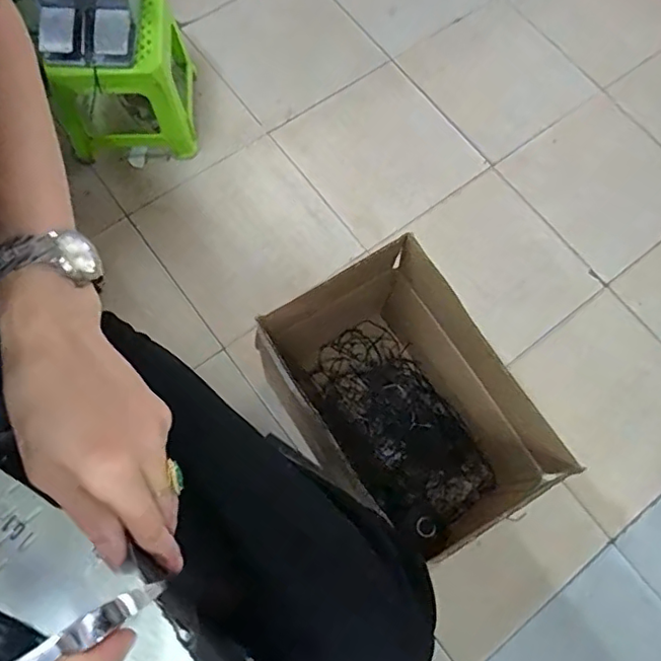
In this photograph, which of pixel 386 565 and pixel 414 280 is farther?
pixel 414 280

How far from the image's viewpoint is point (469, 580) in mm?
1144

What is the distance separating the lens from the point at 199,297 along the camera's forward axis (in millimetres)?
1336

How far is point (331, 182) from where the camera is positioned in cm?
141.9

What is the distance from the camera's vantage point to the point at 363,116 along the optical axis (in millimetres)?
1512

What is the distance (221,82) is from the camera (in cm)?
150.6

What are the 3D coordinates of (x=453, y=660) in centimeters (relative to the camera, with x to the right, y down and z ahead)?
(23.3, 62.5, 108.7)

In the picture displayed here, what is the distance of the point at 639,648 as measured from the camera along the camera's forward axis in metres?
1.095

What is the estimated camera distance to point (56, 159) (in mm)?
329

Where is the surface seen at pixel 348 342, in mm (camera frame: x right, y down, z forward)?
(39, 26, 1270)

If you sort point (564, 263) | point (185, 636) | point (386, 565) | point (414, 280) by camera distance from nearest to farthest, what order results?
1. point (185, 636)
2. point (386, 565)
3. point (414, 280)
4. point (564, 263)

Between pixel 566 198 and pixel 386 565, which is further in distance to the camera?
pixel 566 198

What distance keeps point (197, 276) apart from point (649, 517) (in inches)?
43.77

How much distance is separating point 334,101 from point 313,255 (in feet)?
1.524

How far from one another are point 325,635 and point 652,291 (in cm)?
122.2

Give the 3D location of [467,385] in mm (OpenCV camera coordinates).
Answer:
(255, 103, 1066)

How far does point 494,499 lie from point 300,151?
93.1cm

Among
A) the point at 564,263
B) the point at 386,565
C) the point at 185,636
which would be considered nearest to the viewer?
the point at 185,636

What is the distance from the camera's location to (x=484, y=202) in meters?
1.449

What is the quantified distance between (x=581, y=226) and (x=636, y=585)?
0.799 meters

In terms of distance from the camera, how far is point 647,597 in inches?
44.34

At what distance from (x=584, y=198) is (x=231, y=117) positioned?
2.972 ft

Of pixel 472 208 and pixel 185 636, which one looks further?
pixel 472 208
